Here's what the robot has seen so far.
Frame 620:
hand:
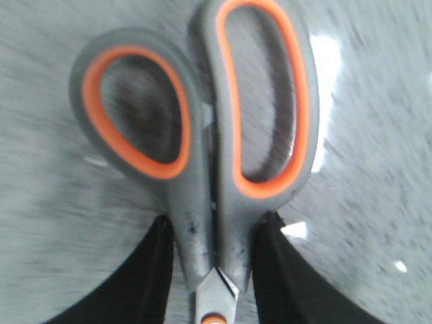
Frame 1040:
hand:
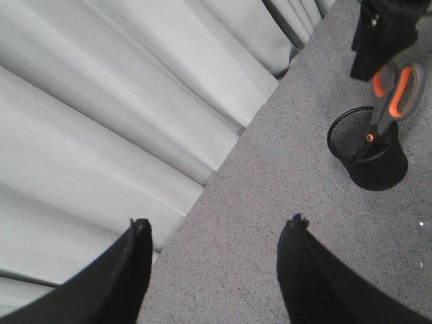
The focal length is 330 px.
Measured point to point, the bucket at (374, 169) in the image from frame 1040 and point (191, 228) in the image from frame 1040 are 35.7cm apart.
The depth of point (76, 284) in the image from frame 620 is 14.5cm.
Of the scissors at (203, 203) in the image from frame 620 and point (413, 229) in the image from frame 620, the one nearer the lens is the scissors at (203, 203) in the image from frame 620.
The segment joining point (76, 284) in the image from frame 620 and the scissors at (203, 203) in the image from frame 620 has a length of 8.0cm.
